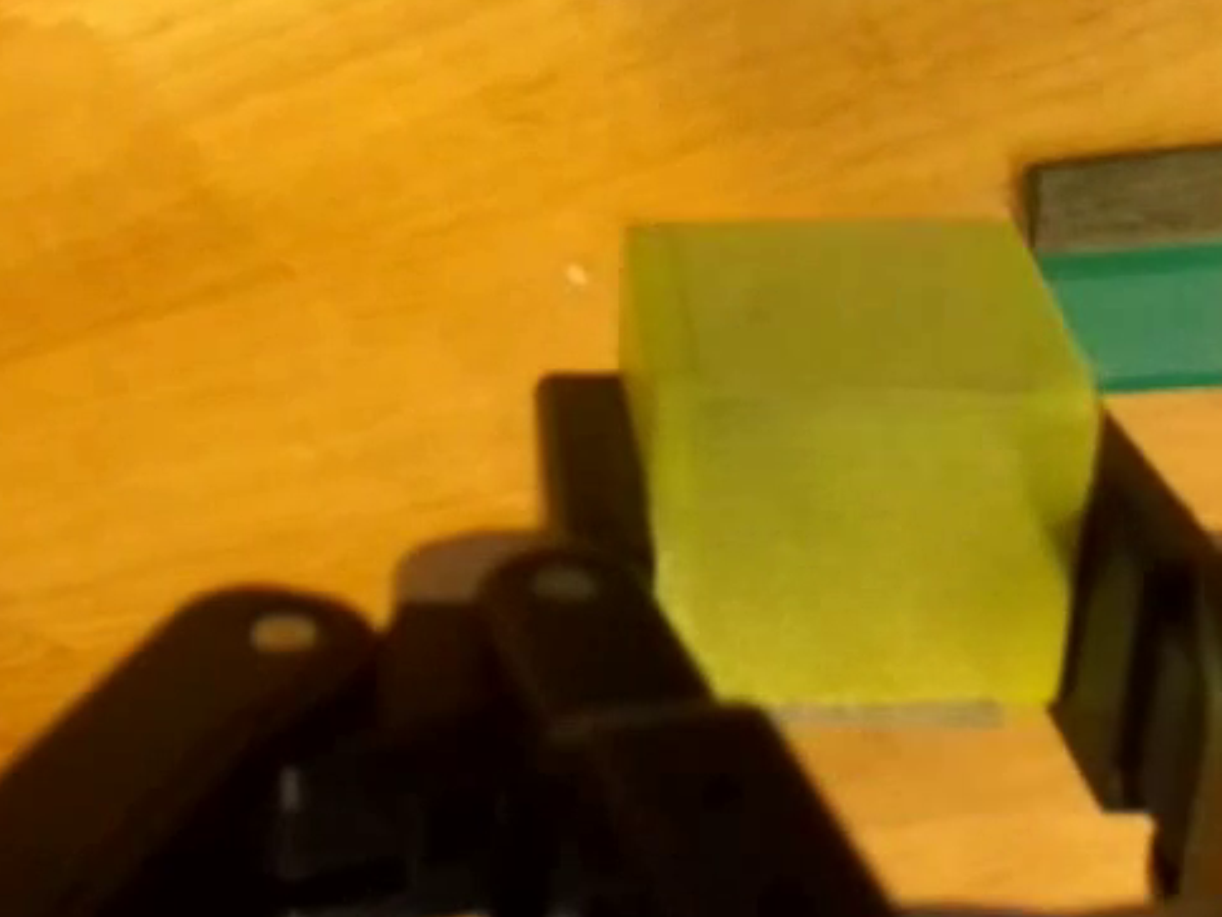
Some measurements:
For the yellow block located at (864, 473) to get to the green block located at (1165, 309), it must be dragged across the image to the right.
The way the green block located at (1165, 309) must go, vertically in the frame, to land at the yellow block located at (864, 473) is down.
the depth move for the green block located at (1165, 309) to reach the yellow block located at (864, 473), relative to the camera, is closer
